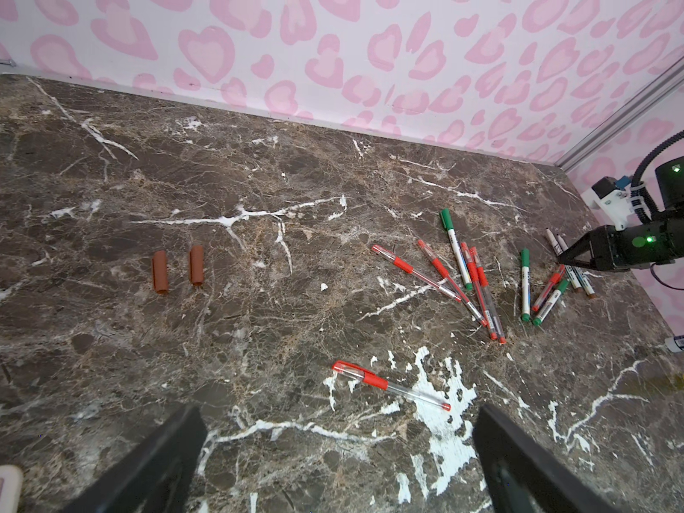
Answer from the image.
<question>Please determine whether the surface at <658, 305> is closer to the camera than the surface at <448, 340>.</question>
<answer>no</answer>
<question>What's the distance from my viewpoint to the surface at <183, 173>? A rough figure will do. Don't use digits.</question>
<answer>three hundred sixty-seven millimetres</answer>
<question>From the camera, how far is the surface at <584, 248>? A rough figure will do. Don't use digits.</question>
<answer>five hundred twenty-four millimetres</answer>
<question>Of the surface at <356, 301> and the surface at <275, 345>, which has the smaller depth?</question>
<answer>the surface at <275, 345></answer>
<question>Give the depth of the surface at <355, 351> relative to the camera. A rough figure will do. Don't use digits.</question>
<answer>three hundred thirty-eight millimetres</answer>
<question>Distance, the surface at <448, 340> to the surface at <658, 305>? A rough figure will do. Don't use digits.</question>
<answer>six hundred nineteen millimetres</answer>
